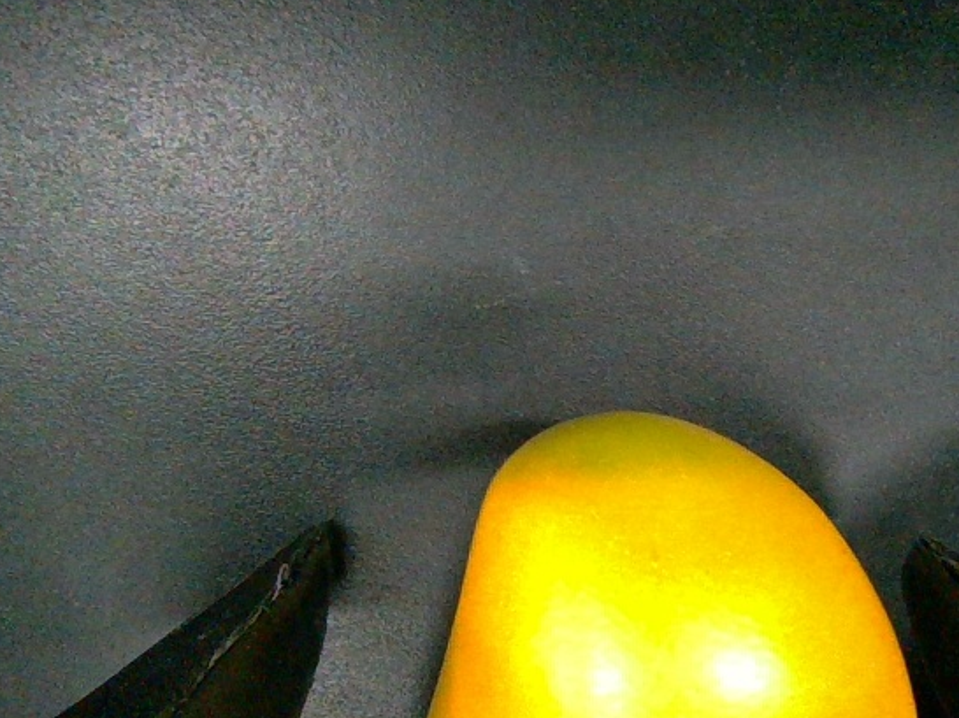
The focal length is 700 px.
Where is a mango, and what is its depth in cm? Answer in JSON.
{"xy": [664, 659], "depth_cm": 6.5}
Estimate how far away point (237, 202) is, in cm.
9.0
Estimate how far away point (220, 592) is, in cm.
10.2
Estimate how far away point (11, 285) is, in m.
0.089
